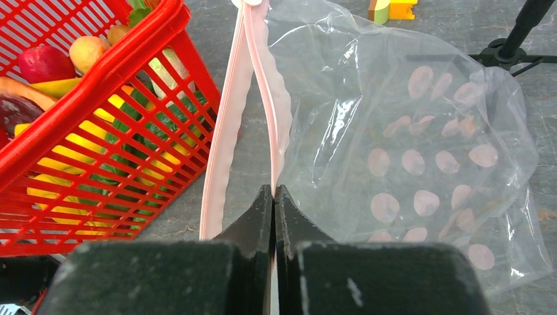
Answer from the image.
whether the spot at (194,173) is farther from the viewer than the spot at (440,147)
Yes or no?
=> Yes
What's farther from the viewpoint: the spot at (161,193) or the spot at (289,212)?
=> The spot at (161,193)
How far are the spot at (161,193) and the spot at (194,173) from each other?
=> 0.054 m
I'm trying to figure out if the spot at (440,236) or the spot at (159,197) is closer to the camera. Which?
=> The spot at (440,236)
